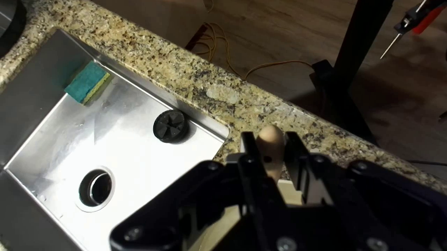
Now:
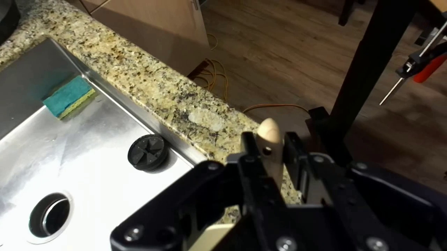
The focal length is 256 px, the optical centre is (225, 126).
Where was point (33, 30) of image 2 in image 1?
[42, 23]
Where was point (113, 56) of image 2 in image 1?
[126, 42]
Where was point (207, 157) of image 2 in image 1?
[228, 127]
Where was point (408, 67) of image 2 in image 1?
[406, 22]
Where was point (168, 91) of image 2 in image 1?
[184, 71]
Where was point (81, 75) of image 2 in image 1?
[93, 60]
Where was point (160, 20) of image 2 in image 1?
out of view
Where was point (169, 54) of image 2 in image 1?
[167, 23]
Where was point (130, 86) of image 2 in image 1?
[148, 70]
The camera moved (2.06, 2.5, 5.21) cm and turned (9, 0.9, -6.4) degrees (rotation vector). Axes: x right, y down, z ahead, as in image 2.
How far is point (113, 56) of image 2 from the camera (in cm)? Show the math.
Same point in image 1: (126, 42)
Lens distortion: small
With the camera's turn undone = (126, 42) rotated by (-9, -0.9, 6.4) degrees = (133, 74)
Shift in x = 133 - 113 = 20 px
Pixels from centre = 133 - 225 = -92 px
Depth = (focal length · move right - pixels from centre · move ahead) / shift = (256 · 2.06 - (-92) · 5.21) / 20 = (527.36 - (-479.32)) / 20 = 1006.68 / 20 = 50.3 cm
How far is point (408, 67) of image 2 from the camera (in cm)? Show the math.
Same point in image 1: (406, 22)
Lens distortion: small
With the camera's turn undone = (406, 22) rotated by (-9, -0.9, 6.4) degrees = (400, 86)
Shift in y = 86 - 67 = 19 px
Pixels from centre = 86 - 126 = -40 px
Depth = (focal length · move down - pixels from centre · move ahead) / shift = (256 · 2.5 - (-40) · 5.21) / 19 = (640 - (-208.4)) / 19 = 848.4 / 19 = 44.7 cm
